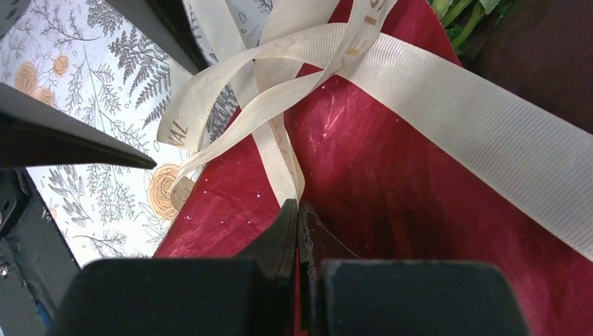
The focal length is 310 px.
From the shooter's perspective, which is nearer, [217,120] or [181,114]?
[181,114]

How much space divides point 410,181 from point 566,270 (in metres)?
0.058

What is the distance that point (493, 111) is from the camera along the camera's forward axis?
10.0 cm

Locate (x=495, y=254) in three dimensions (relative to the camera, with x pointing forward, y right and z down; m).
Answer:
(0.112, 0.074, 0.032)

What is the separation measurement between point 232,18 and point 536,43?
16.4 cm

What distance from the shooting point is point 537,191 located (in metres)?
0.095

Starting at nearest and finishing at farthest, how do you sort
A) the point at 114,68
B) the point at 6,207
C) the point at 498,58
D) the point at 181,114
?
the point at 498,58 → the point at 181,114 → the point at 114,68 → the point at 6,207

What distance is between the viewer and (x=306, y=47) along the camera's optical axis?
131 millimetres

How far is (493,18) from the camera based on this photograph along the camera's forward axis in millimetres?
130

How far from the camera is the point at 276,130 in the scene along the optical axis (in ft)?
0.498

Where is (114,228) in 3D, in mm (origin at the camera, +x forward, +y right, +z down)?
(240, -143, 47)

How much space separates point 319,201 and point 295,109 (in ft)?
0.150

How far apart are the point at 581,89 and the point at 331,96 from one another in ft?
0.292

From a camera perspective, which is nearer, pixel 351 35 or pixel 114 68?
pixel 351 35

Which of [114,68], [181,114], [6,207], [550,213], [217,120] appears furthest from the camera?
[6,207]

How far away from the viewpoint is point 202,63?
15.7cm

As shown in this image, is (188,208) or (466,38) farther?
(188,208)

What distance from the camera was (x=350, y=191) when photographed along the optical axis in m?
0.141

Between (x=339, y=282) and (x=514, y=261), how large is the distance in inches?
4.28

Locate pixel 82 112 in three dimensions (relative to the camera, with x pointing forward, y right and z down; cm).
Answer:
(26.3, -18.3, -4.8)

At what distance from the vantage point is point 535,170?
0.095 metres

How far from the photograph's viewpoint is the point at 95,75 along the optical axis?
0.258m

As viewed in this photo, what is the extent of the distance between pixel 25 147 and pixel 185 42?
73 mm
